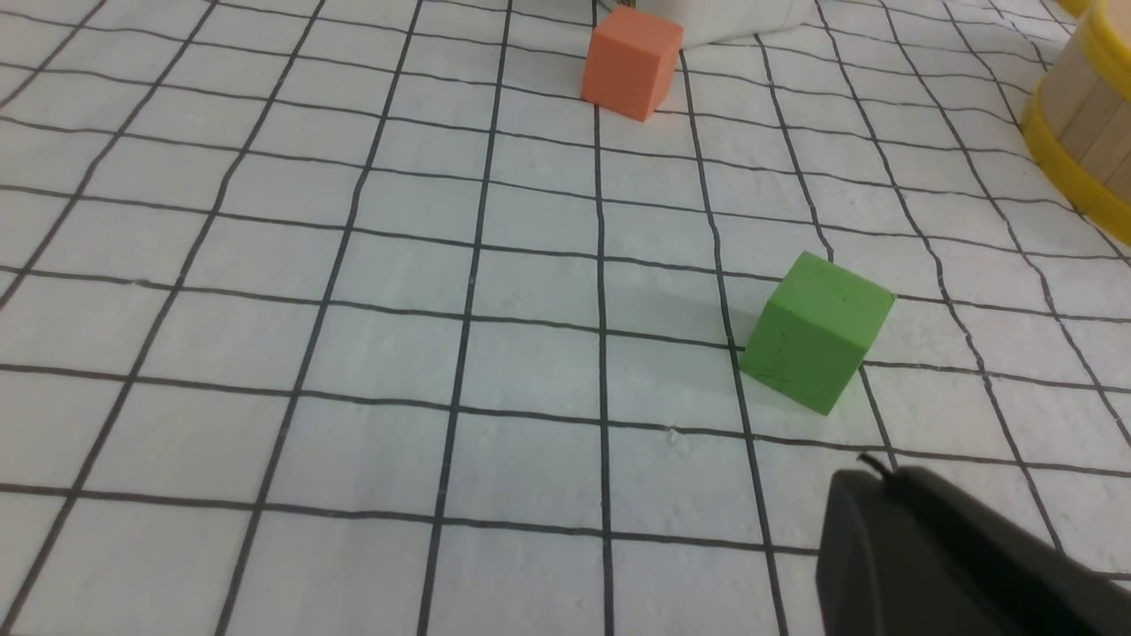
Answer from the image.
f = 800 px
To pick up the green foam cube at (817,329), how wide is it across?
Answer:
Close to 1.4 in.
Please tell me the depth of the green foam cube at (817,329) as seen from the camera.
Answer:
The depth is 10.1 in.
